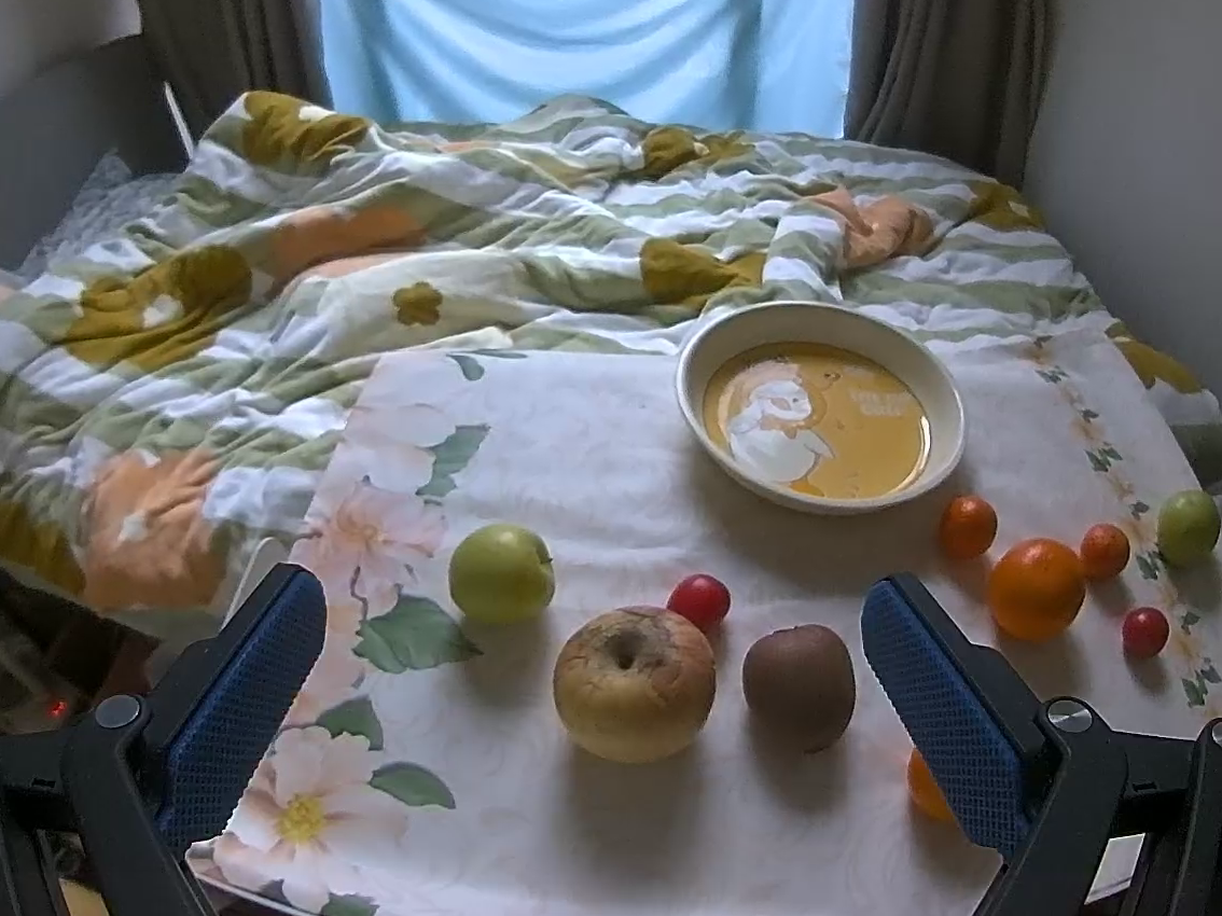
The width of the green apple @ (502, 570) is 5.2 cm.
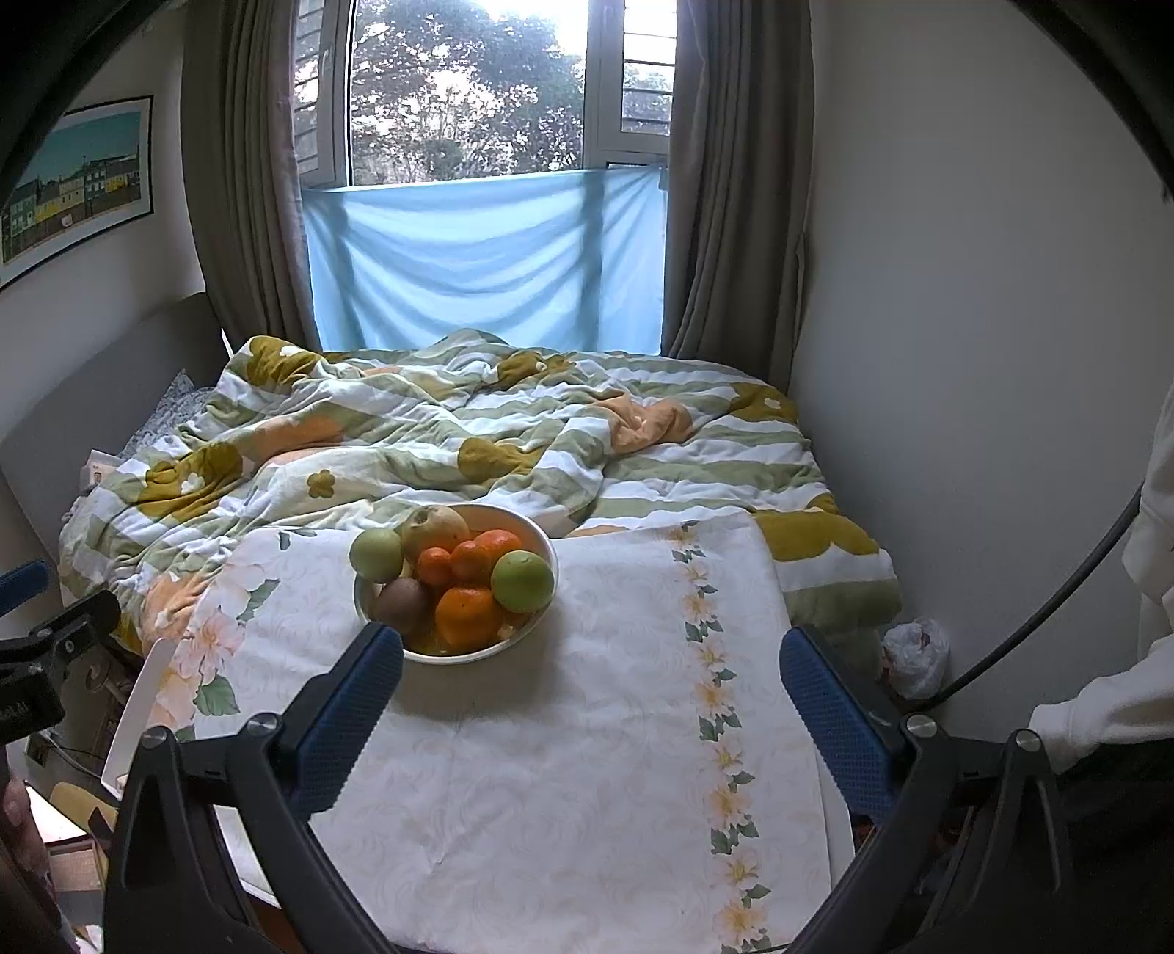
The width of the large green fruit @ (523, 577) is 5.2 cm.
